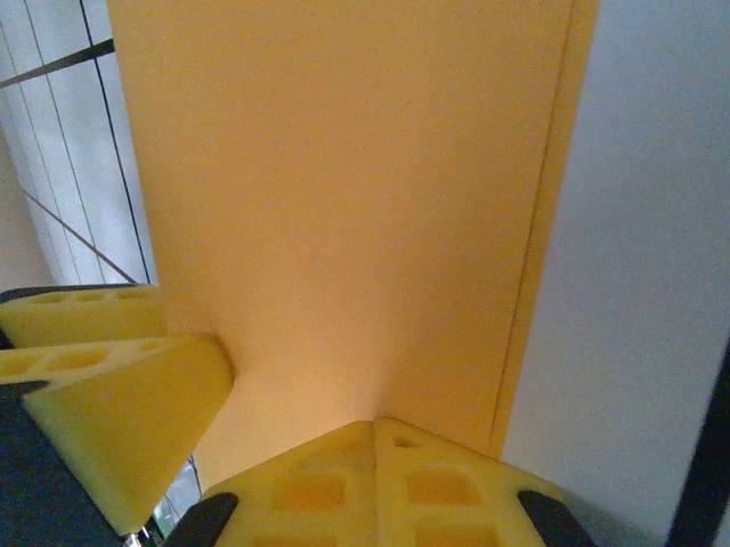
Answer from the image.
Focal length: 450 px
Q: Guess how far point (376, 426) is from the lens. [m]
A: 0.084 m
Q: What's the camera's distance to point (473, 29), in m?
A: 0.052 m
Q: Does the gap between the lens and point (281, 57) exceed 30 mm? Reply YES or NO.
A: YES
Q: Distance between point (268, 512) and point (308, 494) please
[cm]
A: 1.3 cm
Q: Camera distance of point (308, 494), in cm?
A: 7.2 cm
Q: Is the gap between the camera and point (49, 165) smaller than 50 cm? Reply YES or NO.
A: YES
